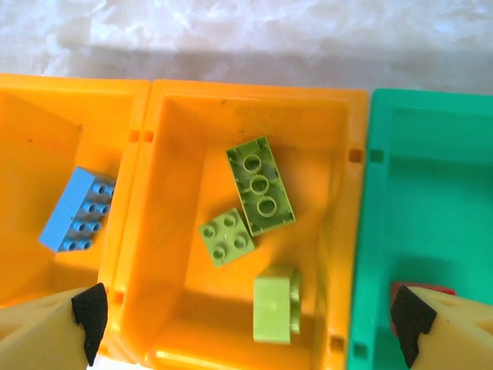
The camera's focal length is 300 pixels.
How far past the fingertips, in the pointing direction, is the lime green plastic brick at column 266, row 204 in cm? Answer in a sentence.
Ignoring sideways offset, the lime green plastic brick at column 266, row 204 is ahead of the fingertips along the gripper's axis by 11.6 centimeters.

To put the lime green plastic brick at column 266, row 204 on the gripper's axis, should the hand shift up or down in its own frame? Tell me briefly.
The gripper should go down.

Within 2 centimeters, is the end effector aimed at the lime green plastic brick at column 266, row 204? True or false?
false

